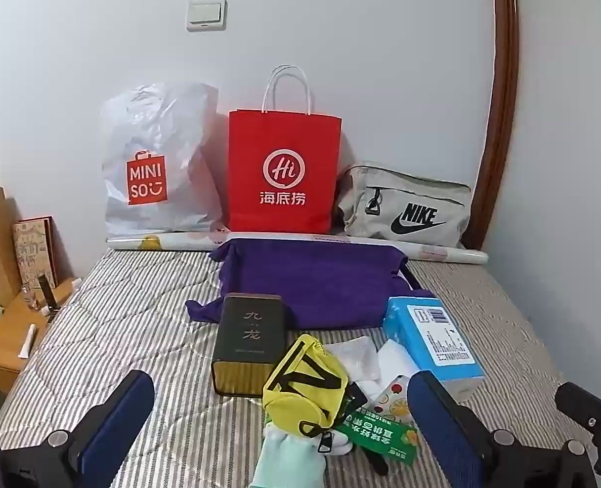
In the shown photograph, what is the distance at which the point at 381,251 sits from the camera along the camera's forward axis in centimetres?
61.3

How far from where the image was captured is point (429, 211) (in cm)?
66.3

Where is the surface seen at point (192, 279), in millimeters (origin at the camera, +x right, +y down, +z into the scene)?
(-190, 60, 507)

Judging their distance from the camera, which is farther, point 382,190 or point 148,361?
point 382,190

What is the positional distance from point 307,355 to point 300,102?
584 millimetres

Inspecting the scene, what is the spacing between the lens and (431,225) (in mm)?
666

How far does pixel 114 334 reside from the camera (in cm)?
36.4

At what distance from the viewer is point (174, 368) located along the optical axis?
332mm

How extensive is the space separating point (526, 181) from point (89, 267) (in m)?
1.282

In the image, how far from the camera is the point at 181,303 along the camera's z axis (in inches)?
17.59

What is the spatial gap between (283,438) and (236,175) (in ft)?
1.674

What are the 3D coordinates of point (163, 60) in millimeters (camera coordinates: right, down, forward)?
(-305, -445, 565)

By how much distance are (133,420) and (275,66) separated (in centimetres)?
72.2

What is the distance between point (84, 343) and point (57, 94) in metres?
0.666

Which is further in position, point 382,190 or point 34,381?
point 382,190

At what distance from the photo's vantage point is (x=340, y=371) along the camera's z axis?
299 millimetres

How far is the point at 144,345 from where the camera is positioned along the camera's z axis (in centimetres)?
35.5

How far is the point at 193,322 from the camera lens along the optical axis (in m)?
0.413

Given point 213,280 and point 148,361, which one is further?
point 213,280

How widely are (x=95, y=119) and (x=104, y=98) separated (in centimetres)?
5.9

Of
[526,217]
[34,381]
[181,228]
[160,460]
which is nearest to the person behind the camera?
[160,460]

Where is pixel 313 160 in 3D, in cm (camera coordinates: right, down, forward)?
(2.7, -17.4, 61.7)

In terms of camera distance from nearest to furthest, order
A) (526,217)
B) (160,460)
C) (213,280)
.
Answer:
(160,460) < (213,280) < (526,217)
